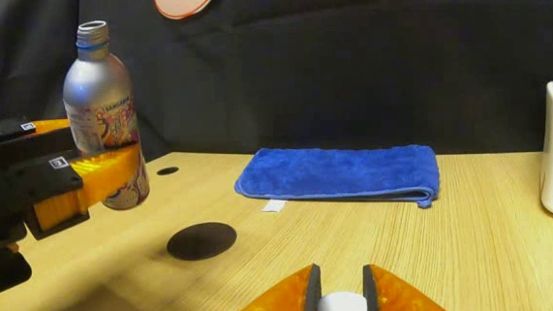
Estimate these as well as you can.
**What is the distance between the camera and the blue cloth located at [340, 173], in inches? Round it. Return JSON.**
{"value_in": 19}

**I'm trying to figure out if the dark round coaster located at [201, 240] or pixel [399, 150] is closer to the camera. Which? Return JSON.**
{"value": "dark round coaster located at [201, 240]"}

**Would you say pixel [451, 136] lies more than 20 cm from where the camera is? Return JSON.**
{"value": true}

